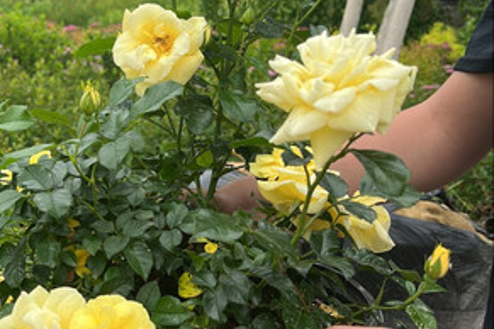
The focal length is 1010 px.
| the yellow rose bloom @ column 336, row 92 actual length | 11 cm |
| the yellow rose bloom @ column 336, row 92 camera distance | 72 cm |
